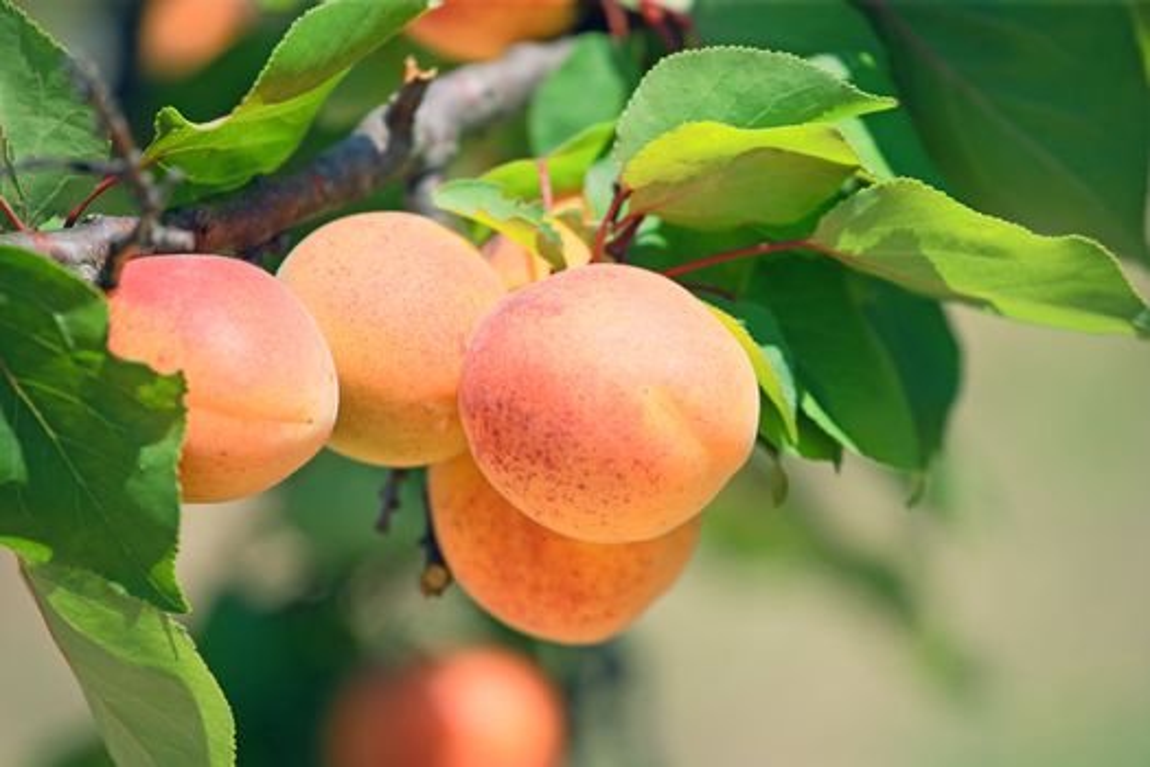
[request] Looking at the apricot at (607,404), how wide is it?
(a) 5 centimeters
(b) 9 centimeters
(c) 3 centimeters
(d) 15 centimeters
[reply] a
[request] What is the distance between the camera and the green leaf at (737,95)?
(a) 48 centimeters
(b) 28 centimeters
[reply] a
[request] Tell me the distance between the camera and the apricot at (607,404).
(a) 95 centimeters
(b) 44 centimeters
(c) 138 centimeters
(d) 65 centimeters
[reply] b
